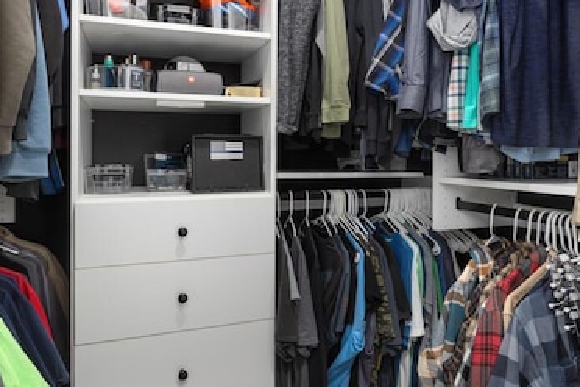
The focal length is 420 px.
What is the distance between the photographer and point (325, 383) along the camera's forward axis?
1.51 meters

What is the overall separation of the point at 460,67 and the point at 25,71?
114 centimetres

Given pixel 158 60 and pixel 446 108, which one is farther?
pixel 158 60

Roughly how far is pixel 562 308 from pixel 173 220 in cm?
104

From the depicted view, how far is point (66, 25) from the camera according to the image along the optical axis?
1062 millimetres

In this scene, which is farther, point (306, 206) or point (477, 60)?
point (306, 206)

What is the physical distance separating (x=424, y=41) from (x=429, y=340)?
104 centimetres

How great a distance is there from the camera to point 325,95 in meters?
1.40

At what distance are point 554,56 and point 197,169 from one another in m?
1.09

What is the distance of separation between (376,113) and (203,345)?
37.7 inches

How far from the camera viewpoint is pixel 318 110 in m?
1.44

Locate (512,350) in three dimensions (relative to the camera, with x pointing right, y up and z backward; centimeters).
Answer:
(51, -36, -106)

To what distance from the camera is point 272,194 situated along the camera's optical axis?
1.41m

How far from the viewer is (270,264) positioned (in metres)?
1.41

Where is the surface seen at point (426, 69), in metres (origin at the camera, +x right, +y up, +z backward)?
(0.42, 0.39, -1.31)

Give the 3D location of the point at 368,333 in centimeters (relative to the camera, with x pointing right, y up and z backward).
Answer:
(27, -48, -155)

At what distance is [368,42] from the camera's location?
57.4 inches

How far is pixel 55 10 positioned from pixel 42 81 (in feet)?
0.72

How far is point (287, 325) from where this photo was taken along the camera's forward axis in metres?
1.42

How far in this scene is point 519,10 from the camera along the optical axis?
3.83 ft

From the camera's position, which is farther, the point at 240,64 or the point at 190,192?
the point at 240,64
